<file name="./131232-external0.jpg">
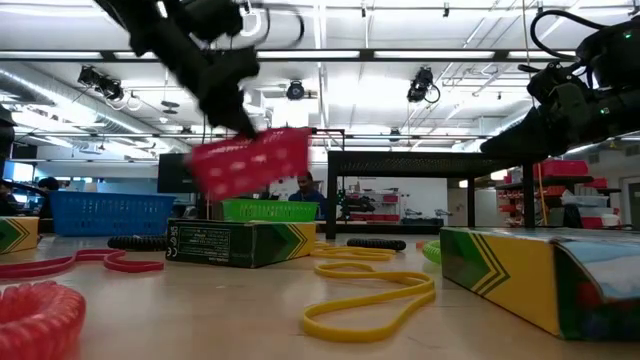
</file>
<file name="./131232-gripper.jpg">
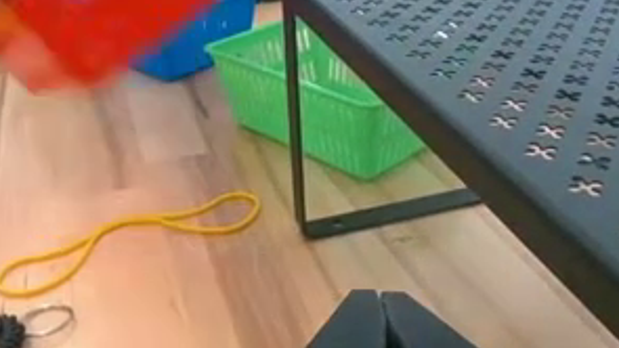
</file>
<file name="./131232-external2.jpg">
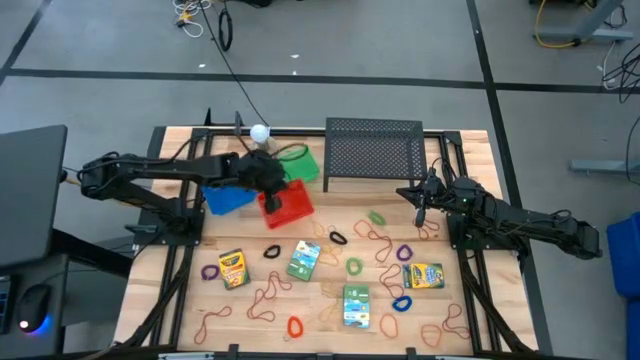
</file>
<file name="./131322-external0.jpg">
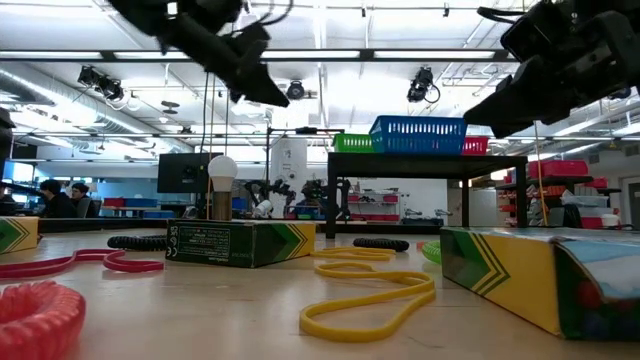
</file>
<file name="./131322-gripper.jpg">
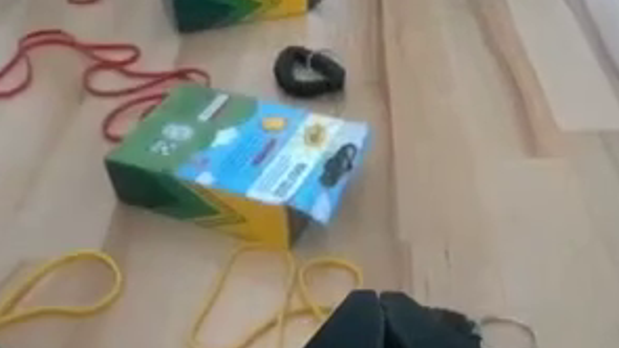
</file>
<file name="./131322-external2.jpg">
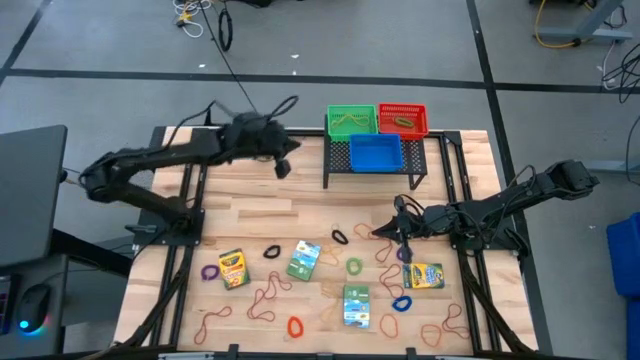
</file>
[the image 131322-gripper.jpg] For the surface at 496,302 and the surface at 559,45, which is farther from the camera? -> The surface at 559,45.
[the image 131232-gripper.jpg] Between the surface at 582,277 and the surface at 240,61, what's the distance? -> 33.9 centimetres.
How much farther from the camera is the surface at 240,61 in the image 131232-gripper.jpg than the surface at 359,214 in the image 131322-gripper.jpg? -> 10.5 centimetres.
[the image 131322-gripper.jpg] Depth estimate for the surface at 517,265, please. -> 29.9 centimetres.
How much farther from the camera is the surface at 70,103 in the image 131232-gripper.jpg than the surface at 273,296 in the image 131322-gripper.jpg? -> 24.3 centimetres.
